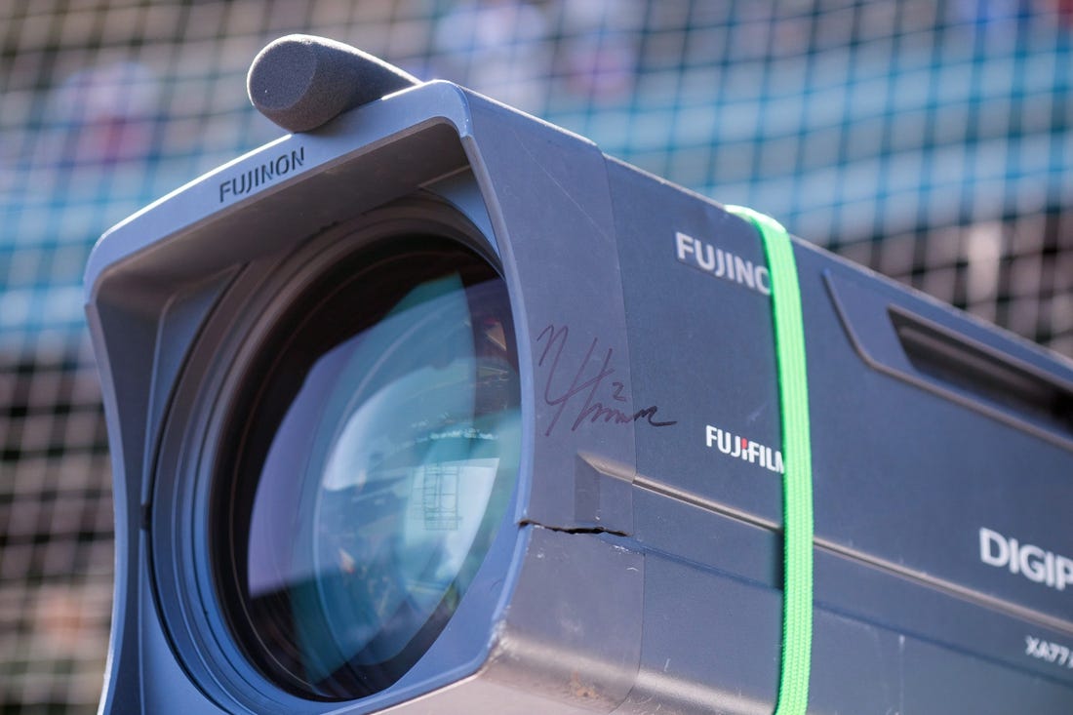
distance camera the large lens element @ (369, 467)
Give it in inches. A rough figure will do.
40 in
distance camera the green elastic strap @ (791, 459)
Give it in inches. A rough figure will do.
38 in
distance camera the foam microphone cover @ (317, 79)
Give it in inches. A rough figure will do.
37 in
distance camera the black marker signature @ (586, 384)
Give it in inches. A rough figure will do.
35 in
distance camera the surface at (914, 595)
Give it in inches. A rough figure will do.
40 in
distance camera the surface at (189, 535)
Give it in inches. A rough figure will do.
41 in
